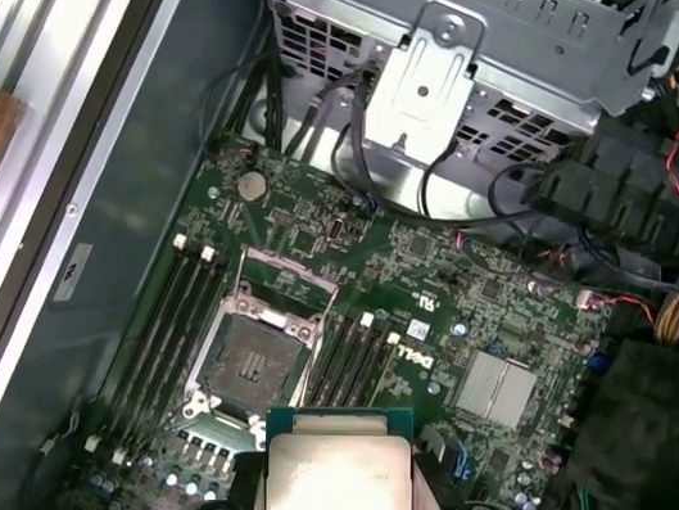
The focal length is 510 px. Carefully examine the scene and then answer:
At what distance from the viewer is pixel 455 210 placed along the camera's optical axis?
375 millimetres

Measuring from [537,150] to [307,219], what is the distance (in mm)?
157

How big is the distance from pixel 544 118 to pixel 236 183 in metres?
0.20

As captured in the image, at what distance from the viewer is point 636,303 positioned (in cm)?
34.2

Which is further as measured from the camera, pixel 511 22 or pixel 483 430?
pixel 483 430

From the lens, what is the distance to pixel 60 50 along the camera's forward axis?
37.2cm

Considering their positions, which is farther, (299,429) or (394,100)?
(394,100)

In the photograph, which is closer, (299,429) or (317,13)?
(299,429)

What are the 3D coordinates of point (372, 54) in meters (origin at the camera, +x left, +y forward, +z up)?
(-0.019, 0.300, 0.116)

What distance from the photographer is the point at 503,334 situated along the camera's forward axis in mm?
359

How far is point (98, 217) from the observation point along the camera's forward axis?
22.5 cm

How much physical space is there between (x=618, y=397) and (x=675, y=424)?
0.05 metres

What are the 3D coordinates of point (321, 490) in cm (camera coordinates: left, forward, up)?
(0.5, 14.8, -6.9)

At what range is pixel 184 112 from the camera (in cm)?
28.3

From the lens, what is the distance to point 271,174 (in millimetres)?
355

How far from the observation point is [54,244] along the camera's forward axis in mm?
199

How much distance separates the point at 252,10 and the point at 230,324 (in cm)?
20.9

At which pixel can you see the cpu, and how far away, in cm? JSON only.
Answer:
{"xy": [334, 495], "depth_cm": 14.8}
